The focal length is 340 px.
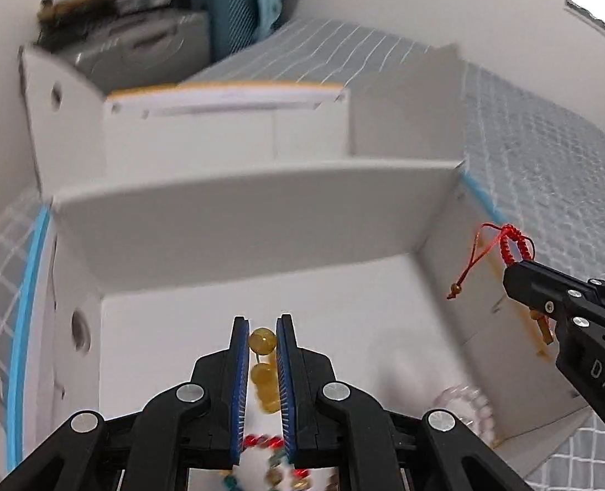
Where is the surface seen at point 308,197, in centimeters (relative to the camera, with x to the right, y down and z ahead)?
(0.5, -3.5, 25.0)

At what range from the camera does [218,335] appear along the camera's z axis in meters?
0.264

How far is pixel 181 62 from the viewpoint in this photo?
0.695 m

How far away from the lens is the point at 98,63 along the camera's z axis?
473 mm

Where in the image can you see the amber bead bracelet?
[264, 367]

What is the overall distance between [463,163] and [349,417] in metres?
0.270

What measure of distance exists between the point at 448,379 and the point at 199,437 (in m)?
0.265

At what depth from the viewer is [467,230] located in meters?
0.276

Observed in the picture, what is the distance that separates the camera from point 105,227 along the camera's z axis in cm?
21.0

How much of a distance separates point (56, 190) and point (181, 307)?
14.2cm

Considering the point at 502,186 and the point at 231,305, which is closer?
the point at 231,305

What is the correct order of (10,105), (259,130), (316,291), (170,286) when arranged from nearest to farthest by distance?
(170,286) < (316,291) < (259,130) < (10,105)

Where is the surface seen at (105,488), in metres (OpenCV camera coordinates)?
(-0.038, 0.050, 0.047)

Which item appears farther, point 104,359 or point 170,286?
point 170,286

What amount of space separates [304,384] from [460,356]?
0.259 meters

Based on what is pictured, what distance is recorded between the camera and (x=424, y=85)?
0.305 m

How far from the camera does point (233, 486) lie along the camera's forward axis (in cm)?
18.6

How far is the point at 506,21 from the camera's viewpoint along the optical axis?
816 millimetres
